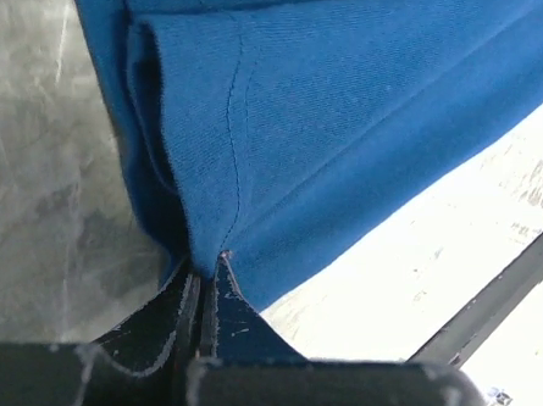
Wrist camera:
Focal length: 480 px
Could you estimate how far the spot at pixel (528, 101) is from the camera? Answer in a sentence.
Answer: The camera depth at the spot at pixel (528, 101) is 29.7 centimetres.
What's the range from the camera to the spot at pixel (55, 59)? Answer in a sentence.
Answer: The distance between the lens and the spot at pixel (55, 59) is 10.0 centimetres.
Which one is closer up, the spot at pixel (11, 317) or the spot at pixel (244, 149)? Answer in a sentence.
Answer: When the spot at pixel (11, 317) and the spot at pixel (244, 149) are compared by distance to the camera, the closer is the spot at pixel (11, 317).
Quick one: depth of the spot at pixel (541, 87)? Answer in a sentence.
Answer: From where the picture was taken, the spot at pixel (541, 87) is about 29.9 centimetres away.
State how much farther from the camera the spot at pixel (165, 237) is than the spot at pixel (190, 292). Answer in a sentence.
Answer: Depth-wise, the spot at pixel (165, 237) exceeds the spot at pixel (190, 292) by 3.6 centimetres.
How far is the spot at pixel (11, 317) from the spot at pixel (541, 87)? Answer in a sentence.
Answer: In the real scene, the spot at pixel (11, 317) and the spot at pixel (541, 87) are separated by 30.8 centimetres, point to point.
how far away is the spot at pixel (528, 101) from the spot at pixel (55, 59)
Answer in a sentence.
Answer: A string stretched from the spot at pixel (55, 59) to the spot at pixel (528, 101) would measure 28.2 centimetres.
